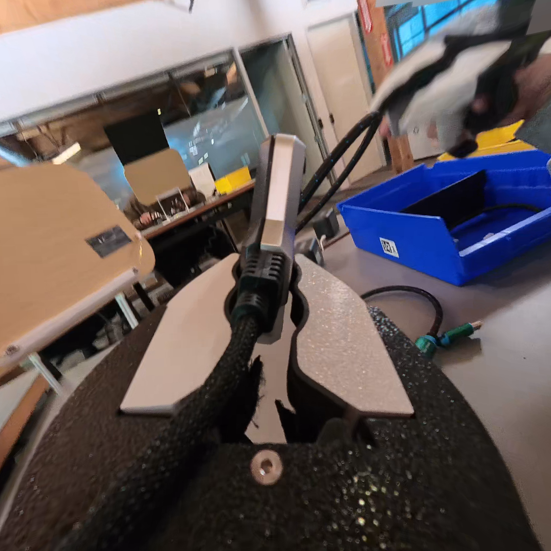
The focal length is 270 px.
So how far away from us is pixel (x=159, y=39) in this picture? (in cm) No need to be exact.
330cm
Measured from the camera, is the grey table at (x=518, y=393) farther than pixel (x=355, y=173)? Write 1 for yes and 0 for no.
0
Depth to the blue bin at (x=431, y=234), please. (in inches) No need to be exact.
14in
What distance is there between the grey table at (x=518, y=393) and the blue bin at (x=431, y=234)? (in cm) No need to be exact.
19cm
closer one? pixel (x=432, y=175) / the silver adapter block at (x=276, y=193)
the silver adapter block at (x=276, y=193)
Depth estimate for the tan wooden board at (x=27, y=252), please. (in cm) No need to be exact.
36cm
